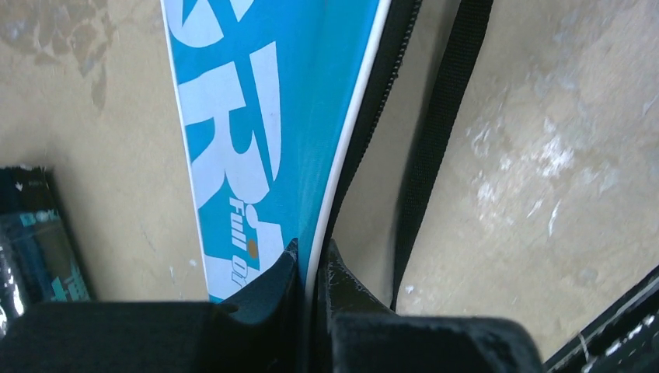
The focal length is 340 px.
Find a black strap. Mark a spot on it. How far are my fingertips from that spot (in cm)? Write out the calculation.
Where the fingertips would meet: pixel (316, 246), depth ≈ 14.8 cm
Black strap: pixel (470, 23), depth ≈ 19.8 cm
Forward = object depth - fingertip depth = 19.8 - 14.8 = 5.0 cm
Right of the fingertips ≈ 8.9 cm
Down from the fingertips ≈ -12.4 cm
Straight-line distance = √(forward² + right² + down²) = √(5.0² + 8.9² + (-12.4)²) = 16.1 cm
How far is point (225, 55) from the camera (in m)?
0.190
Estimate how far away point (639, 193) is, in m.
0.195
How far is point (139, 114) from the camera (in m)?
0.252
